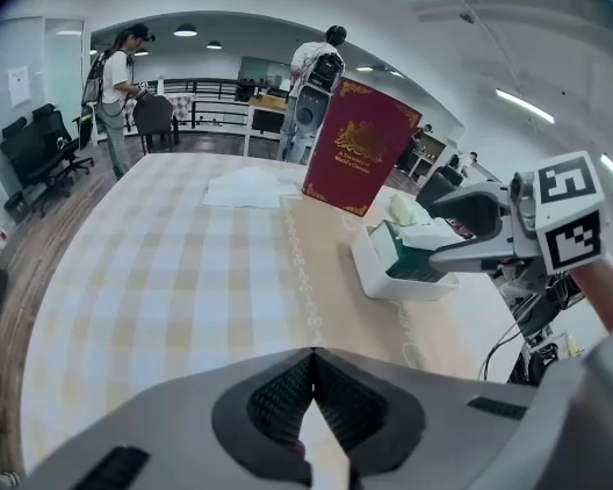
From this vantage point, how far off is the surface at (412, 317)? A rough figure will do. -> It's about 0.26 m away.
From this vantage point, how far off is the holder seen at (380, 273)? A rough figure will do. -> It's about 0.24 m away.
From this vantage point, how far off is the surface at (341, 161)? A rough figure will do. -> It's about 0.37 m away.
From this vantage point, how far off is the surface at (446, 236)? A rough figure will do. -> It's about 0.25 m away.
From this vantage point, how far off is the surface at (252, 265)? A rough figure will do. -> It's about 0.25 m away.
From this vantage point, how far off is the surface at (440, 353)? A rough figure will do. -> It's about 0.22 m away.
